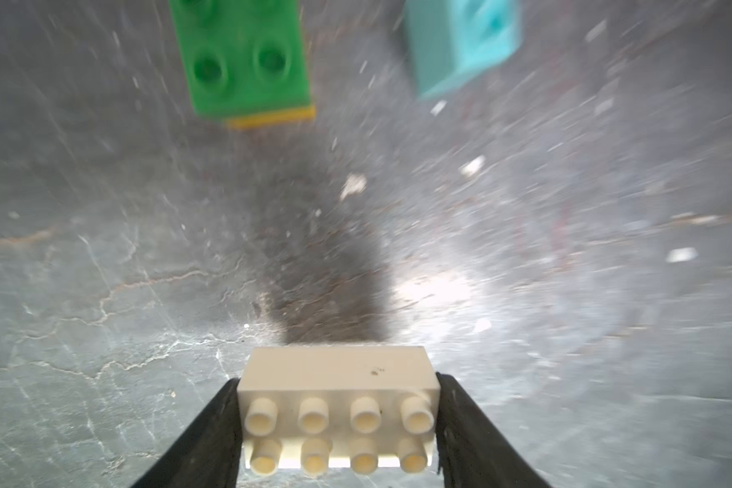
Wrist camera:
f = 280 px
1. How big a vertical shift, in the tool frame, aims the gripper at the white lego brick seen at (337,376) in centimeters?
1.2 cm up
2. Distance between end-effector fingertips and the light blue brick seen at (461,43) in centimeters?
10.6 cm
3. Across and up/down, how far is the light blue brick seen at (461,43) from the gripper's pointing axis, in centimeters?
3.2 cm to the right; 9.8 cm up
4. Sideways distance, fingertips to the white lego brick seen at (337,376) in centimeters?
0.1 cm to the left
